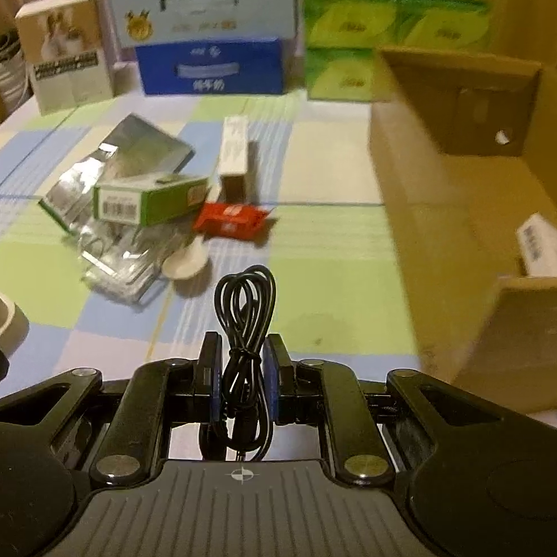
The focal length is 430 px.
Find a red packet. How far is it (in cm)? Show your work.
Pixel: (219, 220)
Endpoints: (199, 215), (262, 225)
Size in the image = √((262 - 199)² + (225 - 215)²) = 64 px
Real size ≈ 5.7 cm
Depth = focal length × real size / size in the image = 430 × 5.7 / 64 = 38.3 cm
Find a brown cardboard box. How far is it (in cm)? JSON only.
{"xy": [483, 141], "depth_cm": 42.3}
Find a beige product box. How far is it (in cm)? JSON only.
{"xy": [59, 28], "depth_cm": 53.7}
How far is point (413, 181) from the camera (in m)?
0.270
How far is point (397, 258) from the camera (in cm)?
33.0
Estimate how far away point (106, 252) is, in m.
0.338
